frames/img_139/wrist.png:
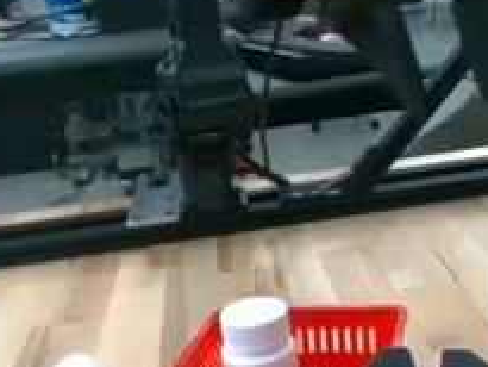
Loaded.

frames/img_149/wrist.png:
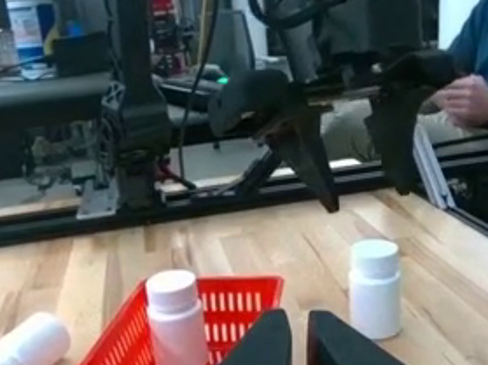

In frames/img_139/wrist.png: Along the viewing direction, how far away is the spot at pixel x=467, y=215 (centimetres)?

70.8 cm

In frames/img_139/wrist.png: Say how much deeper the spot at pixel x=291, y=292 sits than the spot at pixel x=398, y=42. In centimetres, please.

22.2 cm

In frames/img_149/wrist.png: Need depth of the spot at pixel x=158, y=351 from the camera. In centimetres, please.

39.8 cm

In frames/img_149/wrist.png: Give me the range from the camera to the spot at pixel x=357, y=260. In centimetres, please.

43.5 cm

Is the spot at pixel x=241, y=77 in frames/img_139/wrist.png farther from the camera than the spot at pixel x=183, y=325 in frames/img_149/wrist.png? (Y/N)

Y

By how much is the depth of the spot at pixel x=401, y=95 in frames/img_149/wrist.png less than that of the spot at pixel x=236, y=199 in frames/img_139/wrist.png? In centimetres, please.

37.6 cm

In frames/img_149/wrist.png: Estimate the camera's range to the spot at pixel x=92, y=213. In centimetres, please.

75.3 cm

